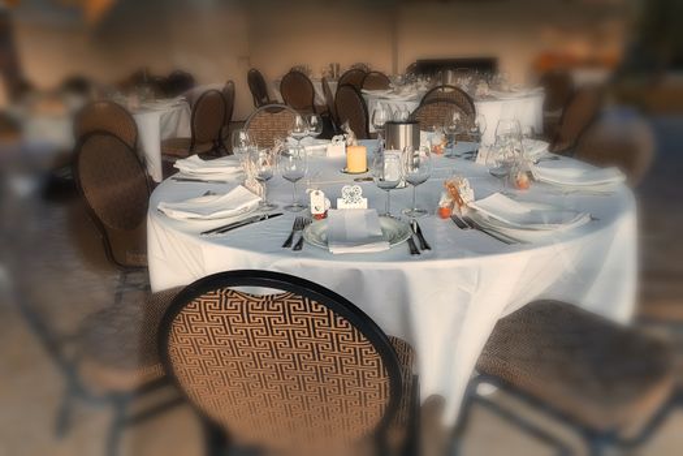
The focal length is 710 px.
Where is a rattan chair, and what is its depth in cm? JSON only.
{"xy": [115, 196], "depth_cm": 233.0}
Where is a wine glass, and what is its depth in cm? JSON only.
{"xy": [416, 173], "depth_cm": 185.7}
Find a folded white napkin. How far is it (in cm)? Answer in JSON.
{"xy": [528, 214], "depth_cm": 170.4}
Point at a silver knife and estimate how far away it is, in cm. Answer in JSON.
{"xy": [240, 224], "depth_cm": 175.9}
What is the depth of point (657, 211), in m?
1.421
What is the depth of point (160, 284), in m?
1.930
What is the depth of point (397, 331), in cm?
166.2
